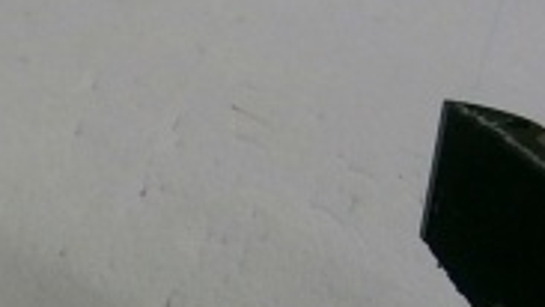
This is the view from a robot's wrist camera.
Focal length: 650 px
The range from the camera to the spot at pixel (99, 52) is 20.1 centimetres.
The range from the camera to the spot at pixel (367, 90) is 21.6 centimetres.
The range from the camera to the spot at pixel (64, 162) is 17.0 centimetres.
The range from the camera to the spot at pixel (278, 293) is 16.0 centimetres.
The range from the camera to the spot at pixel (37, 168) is 16.7 centimetres.
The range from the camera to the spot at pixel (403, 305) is 16.6 centimetres.
